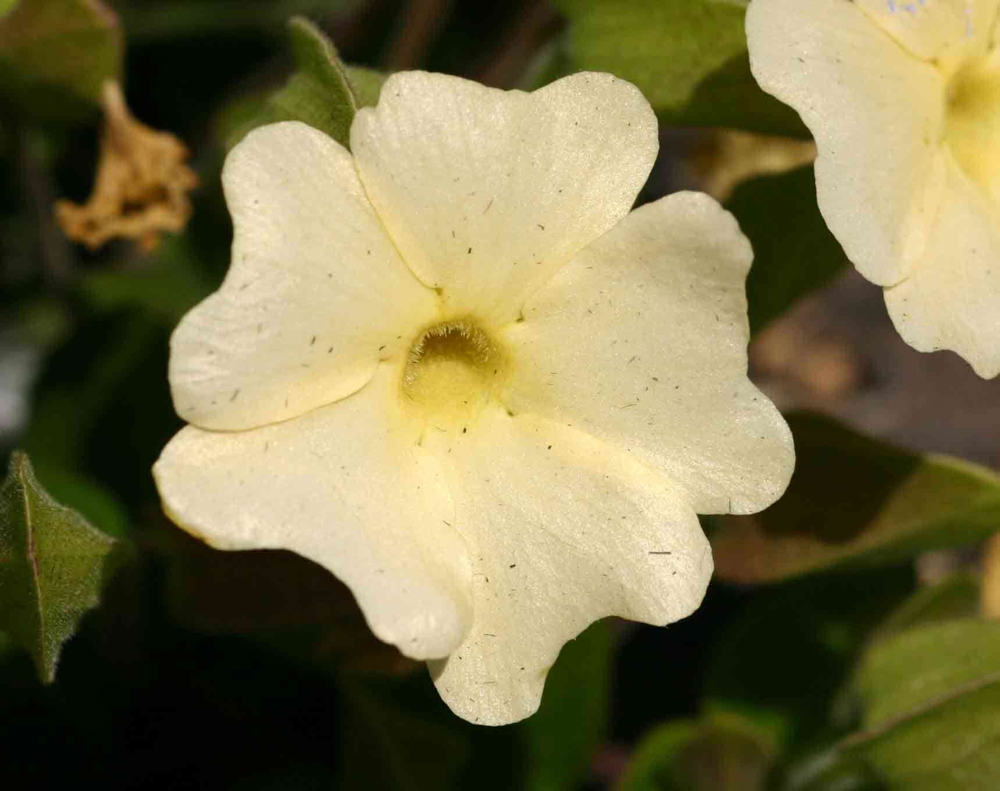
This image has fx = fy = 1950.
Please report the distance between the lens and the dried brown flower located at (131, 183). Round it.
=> 17 centimeters
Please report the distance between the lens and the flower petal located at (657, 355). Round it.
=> 13 centimeters
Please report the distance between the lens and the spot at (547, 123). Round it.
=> 13 centimeters
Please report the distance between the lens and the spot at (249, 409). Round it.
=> 13 centimeters
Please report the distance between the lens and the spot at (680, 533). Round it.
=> 13 centimeters
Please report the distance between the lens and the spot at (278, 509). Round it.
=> 13 centimeters
